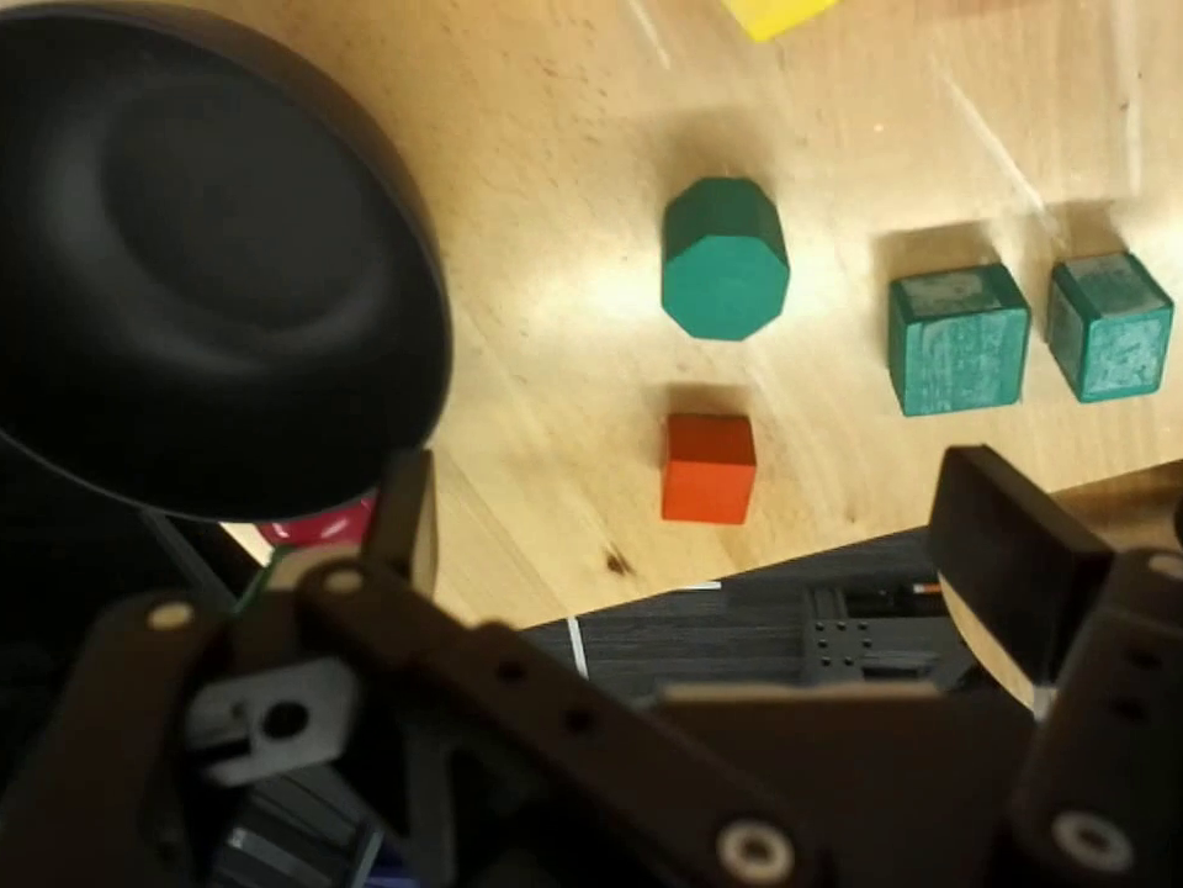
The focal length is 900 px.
**Question:** Within the camera frame, is the orange-red block seen at (x=711, y=454) situated up or down from the green block seen at (x=958, y=310)?
**Answer:** Down

**Question:** Pretend the robot grabs the orange-red block seen at (x=711, y=454) and brings it to the green block seen at (x=958, y=310). Does the gripper carry it left or right in the frame?
**Answer:** Right

**Question:** Check this for me: is the orange-red block seen at (x=711, y=454) narrower than 7.6 cm?
**Answer:** Yes

